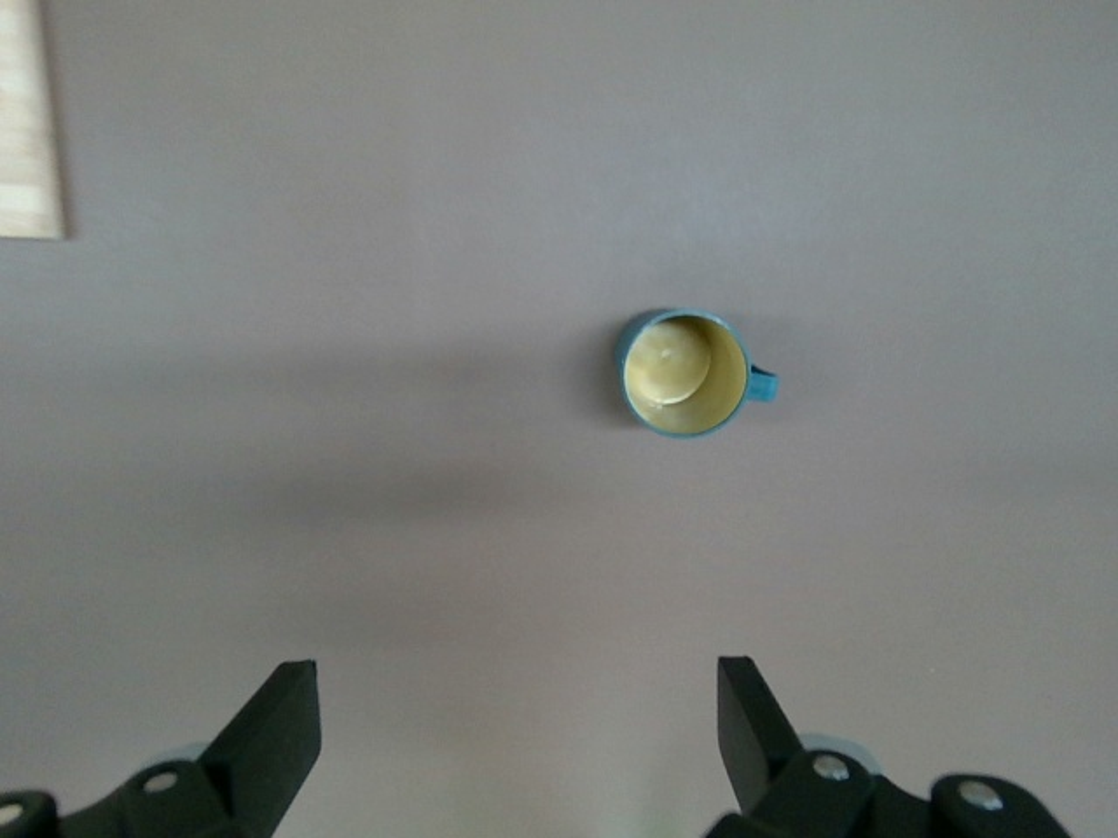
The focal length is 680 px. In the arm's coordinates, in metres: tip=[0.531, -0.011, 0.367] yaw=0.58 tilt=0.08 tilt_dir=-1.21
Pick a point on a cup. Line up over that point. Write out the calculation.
Cup: at (689, 376)
Where the gripper would land: (553, 405)
Offset right in the image ≈ 0.104 m
Offset up in the image ≈ 0.022 m
Image right, in the arm's axes = (cos(yaw), sin(yaw)) = (cos(0.58), sin(0.58)) = (0.836, 0.548)
Image up, in the arm's axes = (-sin(yaw), cos(yaw)) = (-0.548, 0.836)
Move = offset right × image right + offset up × image up = 0.104 × (0.836, 0.548) + 0.022 × (-0.548, 0.836) = (0.075, 0.075) m
New position = tip + move = (0.531, -0.011) + (0.075, 0.075) = (0.606, 0.064) m
Length of the move = √(0.075² + 0.075²) = 0.106 m
Lined up to begin with (within 0.02 m)? 0.106 ≥ 0.02, so no
